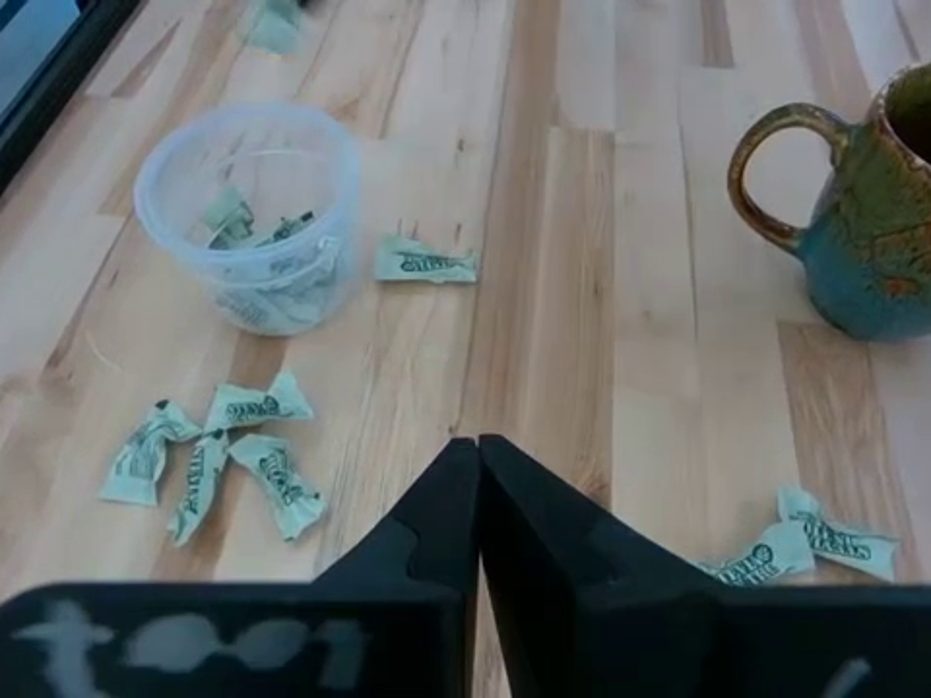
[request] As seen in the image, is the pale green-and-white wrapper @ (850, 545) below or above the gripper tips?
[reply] below
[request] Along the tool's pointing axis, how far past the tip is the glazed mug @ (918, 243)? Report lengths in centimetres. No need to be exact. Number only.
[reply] 16
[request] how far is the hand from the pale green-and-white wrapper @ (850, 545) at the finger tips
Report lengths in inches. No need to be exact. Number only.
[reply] 10
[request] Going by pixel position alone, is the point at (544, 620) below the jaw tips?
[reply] yes
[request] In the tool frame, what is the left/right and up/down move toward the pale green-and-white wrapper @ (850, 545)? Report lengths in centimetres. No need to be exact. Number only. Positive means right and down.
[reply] [+17, +11]
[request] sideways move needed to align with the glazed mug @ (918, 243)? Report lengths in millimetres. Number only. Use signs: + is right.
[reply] +195
